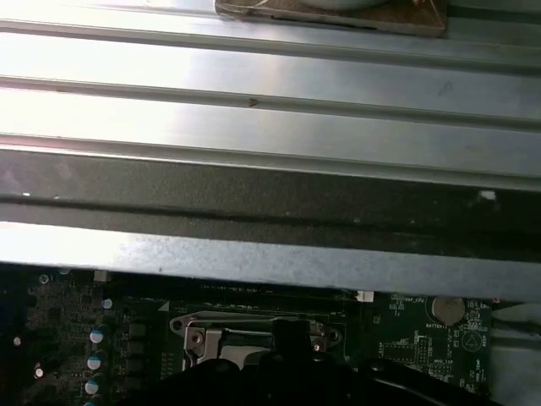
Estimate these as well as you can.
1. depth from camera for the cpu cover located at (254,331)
19.7 cm
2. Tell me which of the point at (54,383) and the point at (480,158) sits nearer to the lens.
the point at (54,383)
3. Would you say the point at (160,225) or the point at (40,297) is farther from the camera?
the point at (40,297)
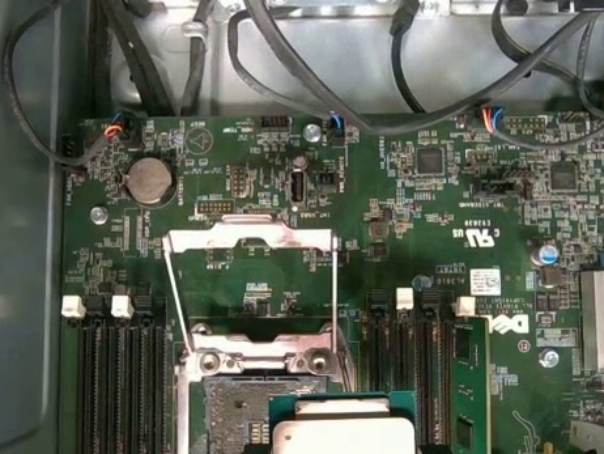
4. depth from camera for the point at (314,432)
13.4 cm
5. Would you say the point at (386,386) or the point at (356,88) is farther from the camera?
the point at (356,88)
